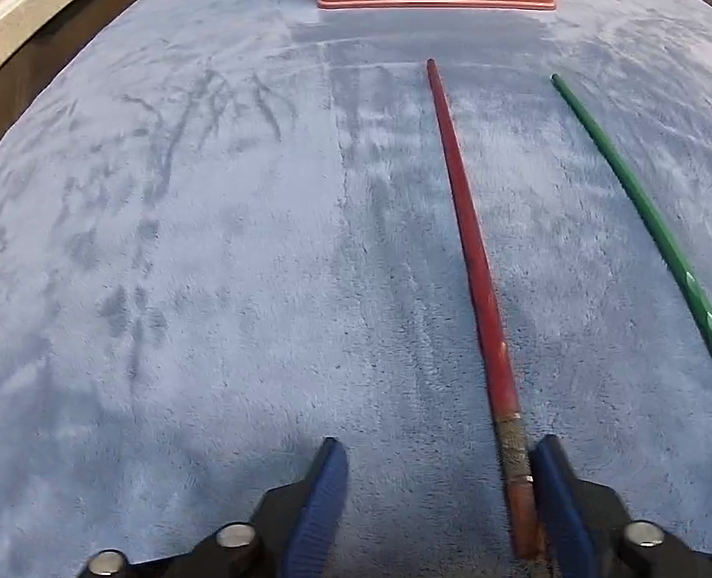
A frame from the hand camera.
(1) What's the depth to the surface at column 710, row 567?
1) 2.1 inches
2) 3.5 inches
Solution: 1)
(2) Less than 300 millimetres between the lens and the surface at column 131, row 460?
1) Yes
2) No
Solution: 1)
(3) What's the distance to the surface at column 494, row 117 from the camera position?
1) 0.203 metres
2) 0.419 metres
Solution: 1)
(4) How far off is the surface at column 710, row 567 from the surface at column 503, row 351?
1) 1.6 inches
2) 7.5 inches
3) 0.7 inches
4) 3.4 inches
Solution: 4)
